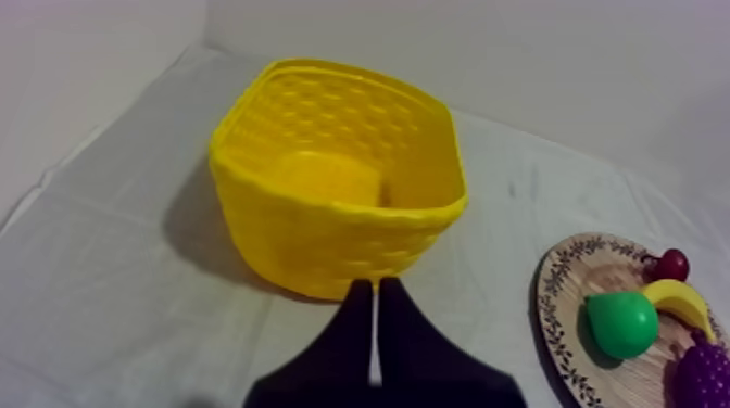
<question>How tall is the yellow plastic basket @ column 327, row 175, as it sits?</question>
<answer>approx. 114 millimeters</answer>
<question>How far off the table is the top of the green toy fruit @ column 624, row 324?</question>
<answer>approx. 62 millimeters</answer>
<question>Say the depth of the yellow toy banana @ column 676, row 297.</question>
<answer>approx. 390 millimeters</answer>
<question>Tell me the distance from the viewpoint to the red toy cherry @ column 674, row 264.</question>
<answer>approx. 418 millimeters</answer>
